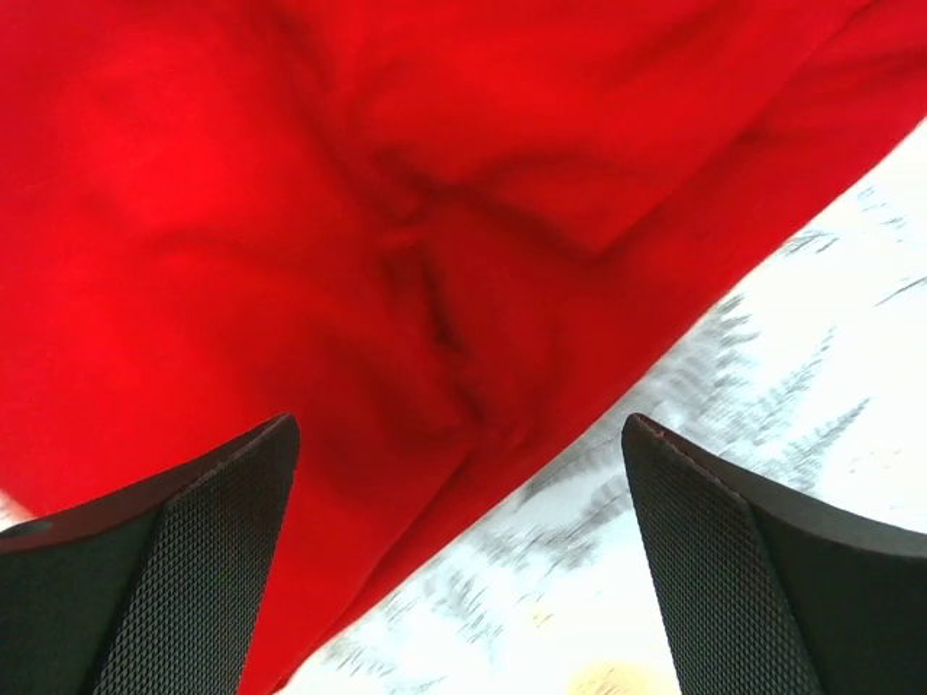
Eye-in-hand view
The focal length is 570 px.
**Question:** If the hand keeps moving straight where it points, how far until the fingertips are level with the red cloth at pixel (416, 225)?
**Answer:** 5.3 centimeters

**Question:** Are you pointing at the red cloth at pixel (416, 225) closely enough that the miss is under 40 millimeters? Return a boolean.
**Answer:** true

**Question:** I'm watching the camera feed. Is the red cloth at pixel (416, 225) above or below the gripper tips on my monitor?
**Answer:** above

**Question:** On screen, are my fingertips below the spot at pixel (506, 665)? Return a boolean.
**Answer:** false

